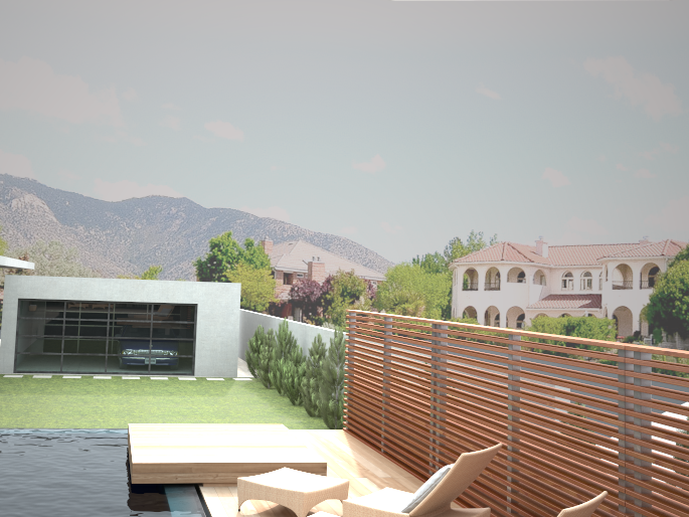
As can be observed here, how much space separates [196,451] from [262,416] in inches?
347

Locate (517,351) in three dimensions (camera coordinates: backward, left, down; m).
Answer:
(-7.79, -1.47, 0.79)

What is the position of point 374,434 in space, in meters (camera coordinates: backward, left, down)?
(-11.71, -0.38, 2.26)

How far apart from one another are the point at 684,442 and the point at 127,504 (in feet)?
16.5

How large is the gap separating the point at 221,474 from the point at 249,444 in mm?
1146

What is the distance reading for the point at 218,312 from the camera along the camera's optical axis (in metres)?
26.4

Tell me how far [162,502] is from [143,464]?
644 millimetres

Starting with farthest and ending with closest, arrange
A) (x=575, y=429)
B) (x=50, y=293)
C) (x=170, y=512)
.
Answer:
(x=50, y=293) > (x=170, y=512) > (x=575, y=429)

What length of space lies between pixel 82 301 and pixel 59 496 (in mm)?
17800

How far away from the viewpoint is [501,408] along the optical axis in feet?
26.3

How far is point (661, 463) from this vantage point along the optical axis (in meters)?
5.77

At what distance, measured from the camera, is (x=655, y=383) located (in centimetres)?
3538

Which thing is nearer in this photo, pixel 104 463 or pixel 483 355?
pixel 483 355

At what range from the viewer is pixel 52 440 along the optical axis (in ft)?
37.2

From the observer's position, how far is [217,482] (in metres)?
9.16

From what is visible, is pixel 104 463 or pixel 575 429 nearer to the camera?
pixel 575 429

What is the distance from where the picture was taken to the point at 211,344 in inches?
1037

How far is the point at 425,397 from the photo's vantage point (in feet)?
32.9

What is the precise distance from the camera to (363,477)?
9966 millimetres

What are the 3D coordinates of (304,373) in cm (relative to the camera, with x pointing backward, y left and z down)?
(-2065, 94, 264)

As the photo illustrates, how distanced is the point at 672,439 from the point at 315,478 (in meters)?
3.75

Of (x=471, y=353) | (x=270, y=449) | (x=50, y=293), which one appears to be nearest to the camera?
(x=471, y=353)
